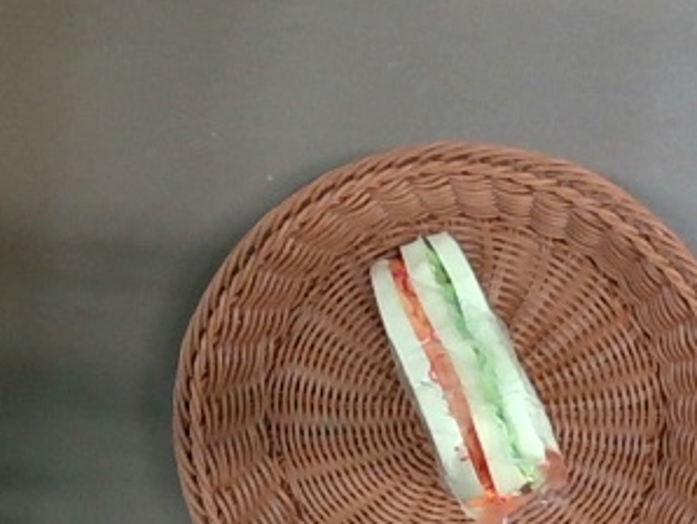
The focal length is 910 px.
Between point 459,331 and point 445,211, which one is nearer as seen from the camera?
point 459,331

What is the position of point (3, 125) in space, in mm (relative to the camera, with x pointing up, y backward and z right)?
(73, -536, -184)

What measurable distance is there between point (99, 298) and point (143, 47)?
0.456 feet

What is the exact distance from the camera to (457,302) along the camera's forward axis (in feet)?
1.452

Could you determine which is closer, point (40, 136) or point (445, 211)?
point (445, 211)

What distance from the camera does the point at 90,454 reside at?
0.546 meters

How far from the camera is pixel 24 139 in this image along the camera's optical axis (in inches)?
21.03

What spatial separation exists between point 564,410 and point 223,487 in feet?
0.611

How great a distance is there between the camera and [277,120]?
508 millimetres

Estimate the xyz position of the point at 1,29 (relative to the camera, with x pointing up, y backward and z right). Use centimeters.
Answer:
(12.2, -53.1, -18.2)

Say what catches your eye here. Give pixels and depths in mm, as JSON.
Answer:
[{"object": "basket", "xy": [281, 464], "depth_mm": 514}, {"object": "sandwich", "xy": [459, 375], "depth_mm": 420}]

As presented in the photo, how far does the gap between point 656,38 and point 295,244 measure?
0.216m

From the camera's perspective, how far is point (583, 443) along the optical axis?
0.476m

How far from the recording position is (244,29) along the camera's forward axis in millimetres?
507

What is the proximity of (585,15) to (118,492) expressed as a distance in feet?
1.232

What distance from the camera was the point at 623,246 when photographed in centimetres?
43.4

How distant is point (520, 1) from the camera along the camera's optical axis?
0.480 metres

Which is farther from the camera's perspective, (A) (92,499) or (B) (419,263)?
(A) (92,499)
